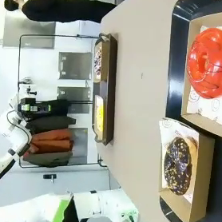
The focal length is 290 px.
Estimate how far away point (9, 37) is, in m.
3.973
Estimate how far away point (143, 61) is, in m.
0.704
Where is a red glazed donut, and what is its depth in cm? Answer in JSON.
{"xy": [214, 61], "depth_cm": 34.5}
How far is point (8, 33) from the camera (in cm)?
395.5
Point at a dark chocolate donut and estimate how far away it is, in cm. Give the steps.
Position in the image: (180, 164)
Endpoints: (178, 137), (178, 195)
Span in pixels = 195 - 137 = 58 px
Physical span ≈ 9.5 cm
Distance from the camera = focal length × physical span / span in pixels = 290 × 9.5 / 58 = 47.5 cm
